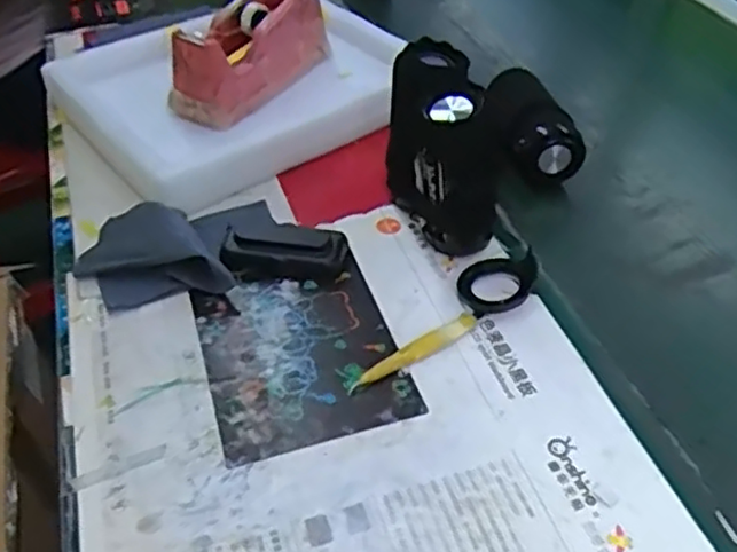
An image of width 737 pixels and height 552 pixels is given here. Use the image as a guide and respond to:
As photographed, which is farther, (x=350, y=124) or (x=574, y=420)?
(x=350, y=124)

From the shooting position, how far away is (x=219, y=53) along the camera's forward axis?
758 mm

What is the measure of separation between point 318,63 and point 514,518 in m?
0.599

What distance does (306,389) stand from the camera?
0.563 m

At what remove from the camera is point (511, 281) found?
2.063 feet

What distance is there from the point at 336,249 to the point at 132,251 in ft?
0.581

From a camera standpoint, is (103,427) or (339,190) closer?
(103,427)

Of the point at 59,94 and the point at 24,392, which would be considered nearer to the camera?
the point at 24,392

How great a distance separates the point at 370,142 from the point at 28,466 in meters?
0.449

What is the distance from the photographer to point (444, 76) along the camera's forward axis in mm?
600

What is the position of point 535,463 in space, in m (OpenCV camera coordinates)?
(0.113, 0.127, 0.514)

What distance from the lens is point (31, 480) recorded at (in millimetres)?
608

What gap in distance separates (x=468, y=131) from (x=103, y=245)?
1.126ft

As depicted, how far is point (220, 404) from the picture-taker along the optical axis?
0.559 m

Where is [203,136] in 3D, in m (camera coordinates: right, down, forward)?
(-0.176, -0.149, 0.802)

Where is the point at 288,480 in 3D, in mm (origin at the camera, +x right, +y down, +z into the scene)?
(-54, 137, 512)

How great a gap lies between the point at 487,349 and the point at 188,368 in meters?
0.230

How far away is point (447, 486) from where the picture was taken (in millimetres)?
501

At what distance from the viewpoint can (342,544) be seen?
0.475 metres

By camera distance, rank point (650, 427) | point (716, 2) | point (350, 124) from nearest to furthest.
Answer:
point (650, 427)
point (350, 124)
point (716, 2)

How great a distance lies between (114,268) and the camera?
0.651m

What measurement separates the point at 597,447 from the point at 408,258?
234mm

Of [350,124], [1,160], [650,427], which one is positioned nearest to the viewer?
[650,427]
